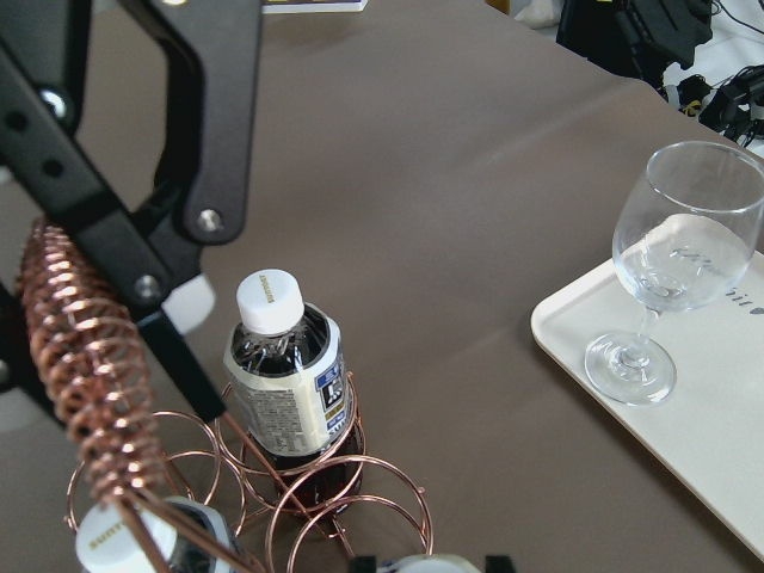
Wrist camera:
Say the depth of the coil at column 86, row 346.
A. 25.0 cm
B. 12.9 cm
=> B
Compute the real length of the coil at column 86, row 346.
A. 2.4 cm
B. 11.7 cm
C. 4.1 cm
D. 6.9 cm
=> D
